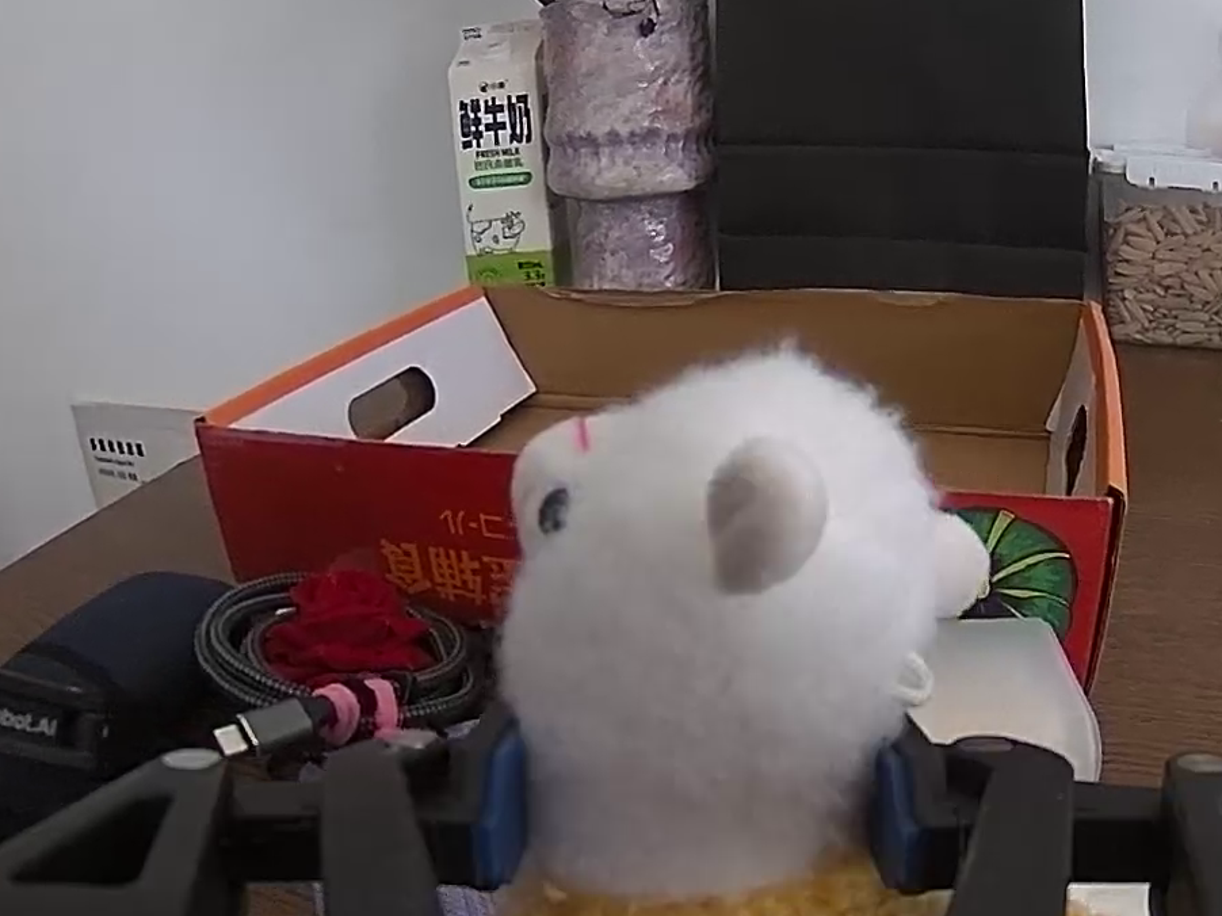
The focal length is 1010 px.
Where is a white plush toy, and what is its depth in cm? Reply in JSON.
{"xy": [725, 565], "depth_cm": 10.1}
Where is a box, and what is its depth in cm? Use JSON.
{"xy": [319, 491], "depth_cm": 34.2}
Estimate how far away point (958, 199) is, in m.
0.639
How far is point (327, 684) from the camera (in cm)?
26.9
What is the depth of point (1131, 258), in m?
0.616
